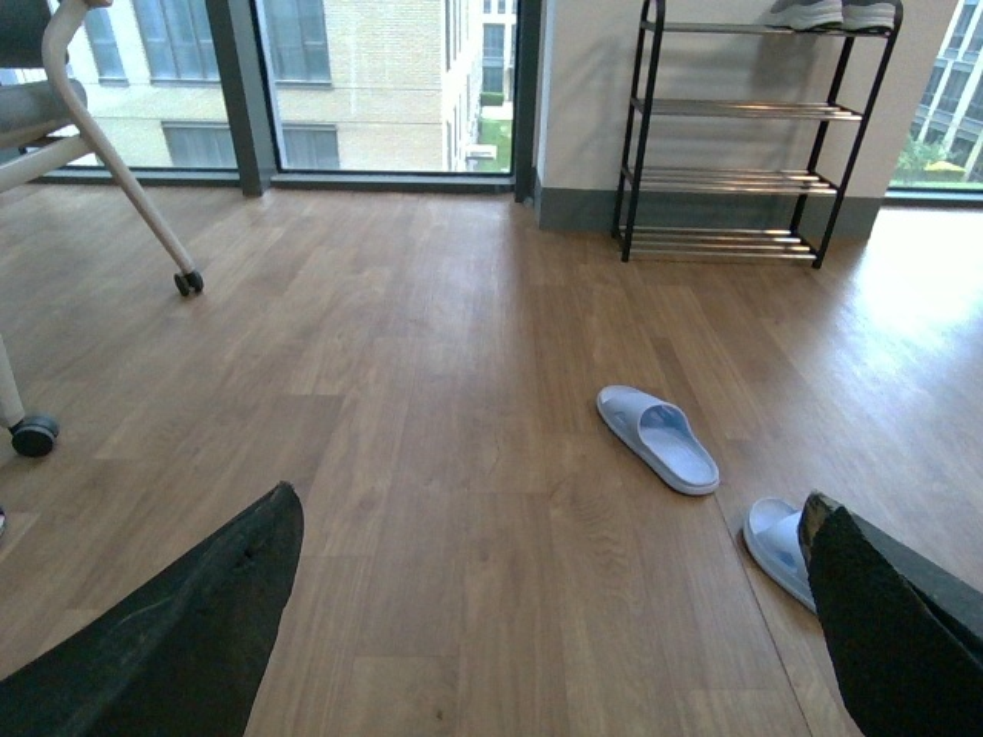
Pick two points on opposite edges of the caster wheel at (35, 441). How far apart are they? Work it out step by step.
Real size ≈ 5.8 cm
Edges: (35, 416), (35, 456)
Apparent size = 456 − 416 = 40 px
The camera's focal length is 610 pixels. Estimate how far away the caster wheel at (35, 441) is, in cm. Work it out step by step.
Depth = focal length × real size / apparent size = 610 × 5.8 / 40 = 88.5 cm
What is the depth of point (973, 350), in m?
1.15
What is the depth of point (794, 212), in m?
1.61
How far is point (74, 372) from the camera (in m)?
1.08
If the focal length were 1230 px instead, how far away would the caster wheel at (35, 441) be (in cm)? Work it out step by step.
Depth = focal length × real size / apparent size = 1230 × 5.8 / 40 = 178.3 cm
